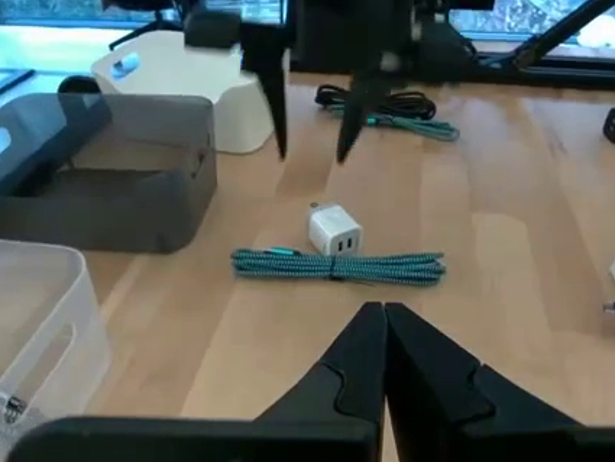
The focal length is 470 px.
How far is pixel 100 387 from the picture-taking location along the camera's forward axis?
303 mm

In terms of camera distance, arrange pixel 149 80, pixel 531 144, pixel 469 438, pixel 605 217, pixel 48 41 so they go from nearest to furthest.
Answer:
pixel 469 438, pixel 605 217, pixel 531 144, pixel 149 80, pixel 48 41

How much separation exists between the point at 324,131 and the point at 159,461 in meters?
0.54

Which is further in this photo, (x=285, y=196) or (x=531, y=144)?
(x=531, y=144)

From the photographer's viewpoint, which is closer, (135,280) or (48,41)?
(135,280)

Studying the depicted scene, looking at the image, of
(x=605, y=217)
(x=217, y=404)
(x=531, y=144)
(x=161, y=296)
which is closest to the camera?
(x=217, y=404)

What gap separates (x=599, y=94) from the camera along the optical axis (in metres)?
0.62

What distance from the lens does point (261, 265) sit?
369 millimetres

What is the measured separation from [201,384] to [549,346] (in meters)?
0.24

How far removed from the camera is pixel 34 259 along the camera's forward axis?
0.30 meters

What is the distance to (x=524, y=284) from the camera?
1.179ft

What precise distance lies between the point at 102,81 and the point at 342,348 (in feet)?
1.74

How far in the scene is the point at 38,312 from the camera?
0.35 meters

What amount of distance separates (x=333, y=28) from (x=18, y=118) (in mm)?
352

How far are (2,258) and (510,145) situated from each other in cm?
49.2

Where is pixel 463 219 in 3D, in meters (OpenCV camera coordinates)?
(0.143, -0.011, 0.425)

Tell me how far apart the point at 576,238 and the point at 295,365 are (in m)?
0.27

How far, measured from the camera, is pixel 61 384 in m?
0.26

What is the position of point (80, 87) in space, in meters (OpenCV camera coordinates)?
(-0.288, -0.182, 0.607)

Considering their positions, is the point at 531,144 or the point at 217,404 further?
the point at 531,144

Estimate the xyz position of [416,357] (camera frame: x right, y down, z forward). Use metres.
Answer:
(0.018, 0.020, 0.075)

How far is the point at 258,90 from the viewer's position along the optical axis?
48.7 centimetres

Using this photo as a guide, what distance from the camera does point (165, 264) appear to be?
0.39 metres
